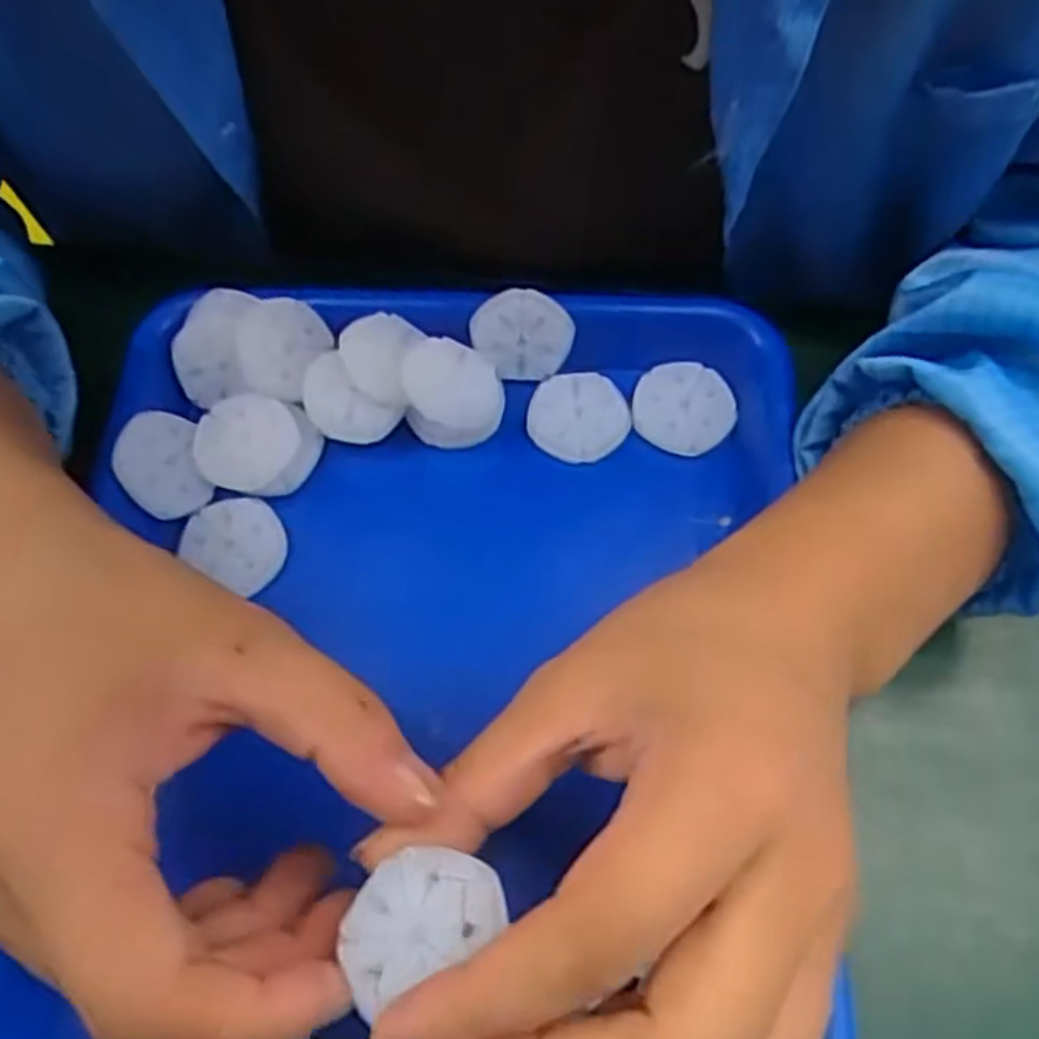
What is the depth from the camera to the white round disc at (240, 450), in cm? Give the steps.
Edge pixels: (193, 442), (300, 442)
Real size parallel to the image plane ≈ 4.0 cm
Apparent size = 300 − 193 = 107 px
Focal length ≈ 960 px
Distance from the camera = focal length × real size / apparent size = 960 × 4.0 / 107 = 35.9 cm
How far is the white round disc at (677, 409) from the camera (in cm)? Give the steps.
Edge pixels: (631, 409), (737, 409)
Real size parallel to the image plane ≈ 4.0 cm
Apparent size = 737 − 631 = 106 px
Distance from the camera = focal length × real size / apparent size = 960 × 4.0 / 106 = 36.2 cm
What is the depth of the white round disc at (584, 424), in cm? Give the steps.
Edge pixels: (525, 422), (631, 422)
Real size parallel to the image plane ≈ 4.0 cm
Apparent size = 631 − 525 = 106 px
Distance from the camera = focal length × real size / apparent size = 960 × 4.0 / 106 = 36.2 cm
